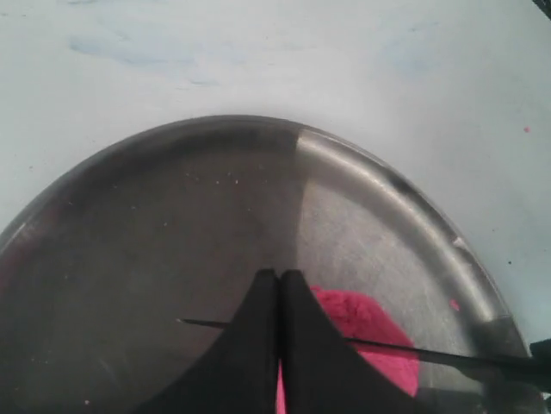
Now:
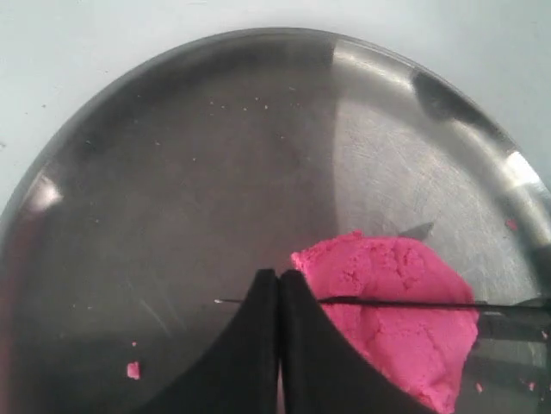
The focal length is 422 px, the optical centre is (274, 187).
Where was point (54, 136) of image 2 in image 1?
[38, 195]
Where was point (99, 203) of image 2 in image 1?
[71, 259]
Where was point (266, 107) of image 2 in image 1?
[236, 182]
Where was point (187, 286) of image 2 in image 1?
[145, 346]
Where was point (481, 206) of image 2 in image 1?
[429, 286]
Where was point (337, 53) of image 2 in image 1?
[302, 141]
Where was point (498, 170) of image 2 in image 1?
[445, 254]
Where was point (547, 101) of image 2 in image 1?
[489, 195]
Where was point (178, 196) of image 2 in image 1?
[147, 258]
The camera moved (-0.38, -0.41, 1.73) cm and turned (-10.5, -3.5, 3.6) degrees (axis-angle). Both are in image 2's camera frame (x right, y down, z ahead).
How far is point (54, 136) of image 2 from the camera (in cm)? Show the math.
Same point in image 1: (38, 195)
Lens distortion: small
Without the rotation = (38, 195) rotated by (10.5, 3.5, -3.6) degrees = (67, 132)
Parallax in x = 67 − 54 = 13 px
Pixels from centre = 67 − 274 = -207 px
Depth = (focal length × move right − pixels from centre × move ahead) ÷ parallax = (422 × (-0.38) − (-207) × 1.73) ÷ 13 = (-160.36 − (-358.11)) ÷ 13 = 197.75 ÷ 13 = 15.2 cm
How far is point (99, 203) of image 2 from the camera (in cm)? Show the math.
Same point in image 1: (71, 259)
Lens distortion: small
Without the rotation = (71, 259) rotated by (10.5, 3.5, -3.6) degrees = (107, 191)
Parallax in y = 191 − 203 = -12 px
Pixels from centre = 191 − 187 = 4 px
Depth = (focal length × move down − pixels from centre × move ahead) ÷ parallax = (422 × (-0.41) − 4 × 1.73) ÷ (-12) = (-173.02 − 6.92) ÷ (-12) = -179.94 ÷ (-12) = 15.0 cm
